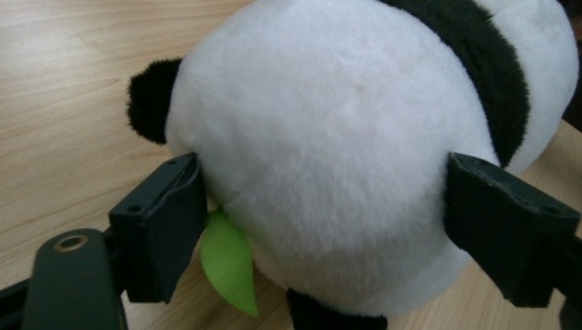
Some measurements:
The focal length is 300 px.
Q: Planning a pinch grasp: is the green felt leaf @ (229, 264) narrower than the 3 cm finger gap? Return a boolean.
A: True
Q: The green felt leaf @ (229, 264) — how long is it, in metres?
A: 0.028 m
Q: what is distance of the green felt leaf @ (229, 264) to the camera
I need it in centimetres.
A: 8.7 cm
